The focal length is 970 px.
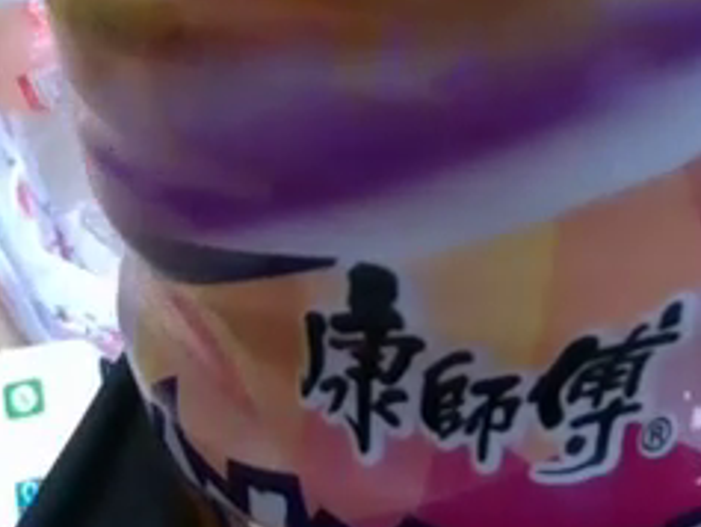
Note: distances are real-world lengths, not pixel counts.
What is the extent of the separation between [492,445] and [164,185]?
0.03 m

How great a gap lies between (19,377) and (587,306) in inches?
15.81

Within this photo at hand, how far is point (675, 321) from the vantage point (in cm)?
6.5

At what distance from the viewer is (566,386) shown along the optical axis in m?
0.07

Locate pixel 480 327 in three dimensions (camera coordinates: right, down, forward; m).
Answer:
(0.009, 0.004, 0.064)

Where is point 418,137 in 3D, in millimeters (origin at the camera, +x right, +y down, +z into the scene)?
(4, -7, 57)

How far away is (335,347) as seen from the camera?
6.7 cm

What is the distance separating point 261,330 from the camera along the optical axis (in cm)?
6.8

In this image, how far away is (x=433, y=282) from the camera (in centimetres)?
6.3

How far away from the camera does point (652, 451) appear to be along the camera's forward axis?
0.07 meters

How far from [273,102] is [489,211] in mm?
15

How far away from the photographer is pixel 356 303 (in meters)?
0.07

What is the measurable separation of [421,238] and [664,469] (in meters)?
0.03

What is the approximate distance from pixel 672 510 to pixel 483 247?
0.095 ft

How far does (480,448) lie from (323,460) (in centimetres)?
1.2

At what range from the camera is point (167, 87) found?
61 millimetres

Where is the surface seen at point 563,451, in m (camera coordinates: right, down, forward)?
(0.015, 0.013, 0.069)

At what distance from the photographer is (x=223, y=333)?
2.77 inches
